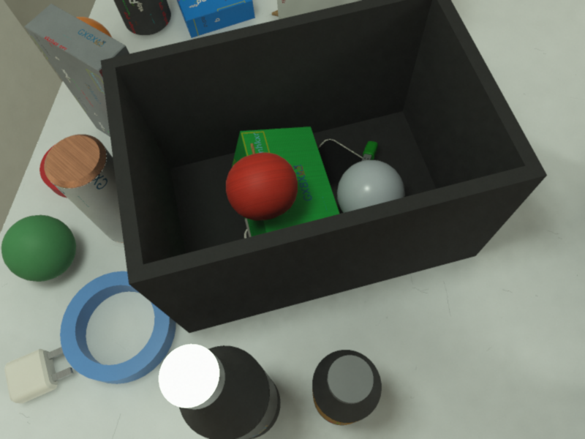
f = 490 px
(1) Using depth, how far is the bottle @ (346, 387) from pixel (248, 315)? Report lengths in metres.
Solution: 0.180
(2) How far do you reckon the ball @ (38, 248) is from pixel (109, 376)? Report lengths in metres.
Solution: 0.137
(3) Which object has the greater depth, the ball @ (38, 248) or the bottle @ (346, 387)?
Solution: ball
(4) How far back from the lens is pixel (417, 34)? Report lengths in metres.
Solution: 0.462
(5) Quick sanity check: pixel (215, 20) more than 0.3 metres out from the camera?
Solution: yep
